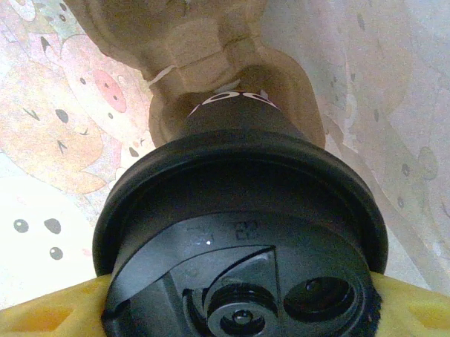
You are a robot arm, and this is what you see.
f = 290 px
### If a photographer sorted just the takeout coffee seen at <237, 246> and the cardboard carrier seen at <186, 44> into near and far layers, would the cardboard carrier seen at <186, 44> go in the background or the foreground?
the background

### A robot reported the cardboard carrier seen at <186, 44> as the less distant object compared with the takeout coffee seen at <237, 246>. Was that report accurate?
no

